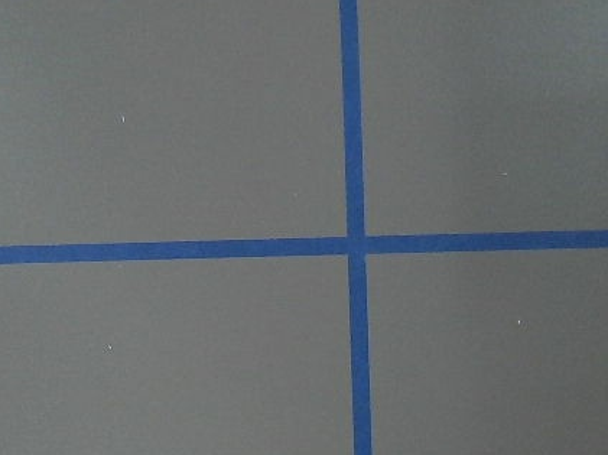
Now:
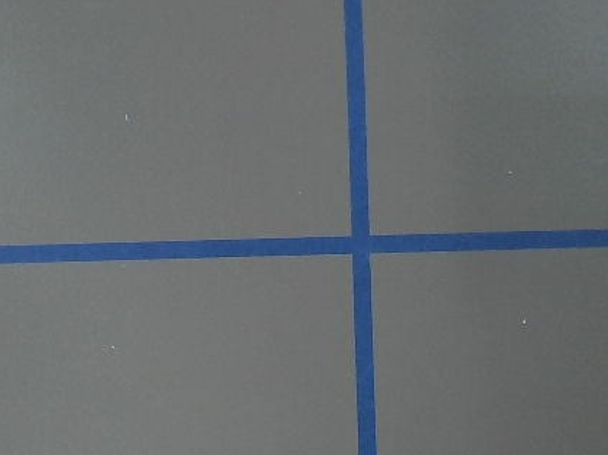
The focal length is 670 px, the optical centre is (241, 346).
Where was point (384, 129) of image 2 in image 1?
[380, 130]
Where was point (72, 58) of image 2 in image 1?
[69, 59]
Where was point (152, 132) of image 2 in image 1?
[149, 133]
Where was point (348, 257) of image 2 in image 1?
[344, 258]
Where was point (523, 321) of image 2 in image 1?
[518, 321]
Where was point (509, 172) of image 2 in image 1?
[504, 173]
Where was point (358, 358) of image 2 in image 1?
[354, 359]
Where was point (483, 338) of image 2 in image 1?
[478, 338]
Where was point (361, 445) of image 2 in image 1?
[357, 445]
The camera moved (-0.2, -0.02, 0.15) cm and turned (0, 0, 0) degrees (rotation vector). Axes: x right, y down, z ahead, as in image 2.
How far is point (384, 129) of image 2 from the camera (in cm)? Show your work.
In image 1: (380, 130)
Lens distortion: small
With the camera's turn undone = (380, 130) rotated by (0, 0, 0) degrees = (380, 130)
Disparity in x = 380 - 384 = -4 px, too small to triangulate
Depth by eye ≈ 37.8 cm
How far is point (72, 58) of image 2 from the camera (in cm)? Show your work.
In image 1: (69, 59)
Lens distortion: small
With the camera's turn undone = (69, 59) rotated by (0, 0, 0) degrees = (69, 59)
Disparity in x = 69 - 72 = -3 px, too small to triangulate
Depth by eye ≈ 38.2 cm
